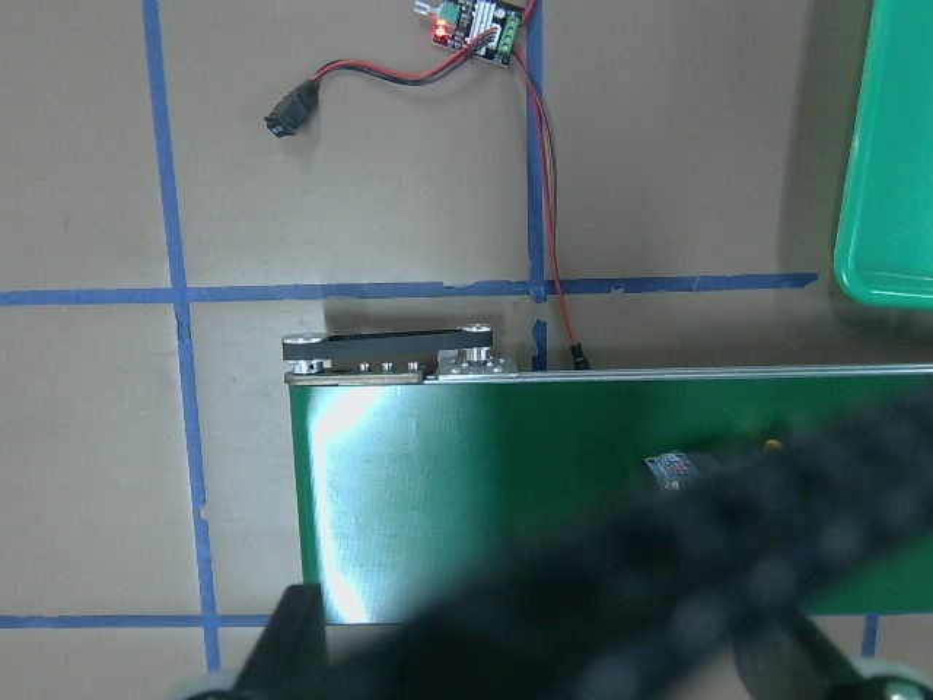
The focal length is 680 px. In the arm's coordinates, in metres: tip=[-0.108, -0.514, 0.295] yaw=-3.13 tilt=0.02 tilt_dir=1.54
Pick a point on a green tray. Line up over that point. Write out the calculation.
Green tray: pixel (885, 222)
Spot straight below the gripper: (522, 595)
Error right in the image: about 0.257 m
Error up in the image: about 0.100 m
Image right, in the arm's axes = (cos(yaw), sin(yaw)) = (cos(-3.13), sin(-3.13)) = (-1.000, -0.012)
Image up, in the arm's axes = (-sin(yaw), cos(yaw)) = (0.012, -1.000)
Move = error right * image right + error up * image up = 0.257 * (-1.000, -0.012) + 0.100 * (0.012, -1.000) = (-0.256, -0.103) m
Target = tip + move = (-0.108, -0.514) + (-0.256, -0.103) = (-0.364, -0.617) m
Length of the move = sqrt((-0.256)^2 + (-0.103)^2) = 0.276 m
Lined up before moving (within 0.02 m)? 0.276 >= 0.02, so no
